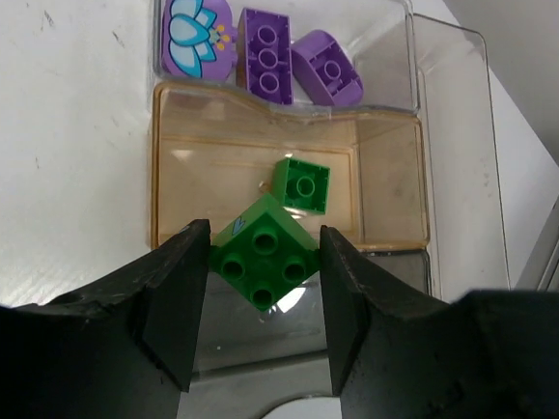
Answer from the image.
Query: The green four-stud brick at (x=265, y=265) — depth, in inches?
Result: 5.4 in
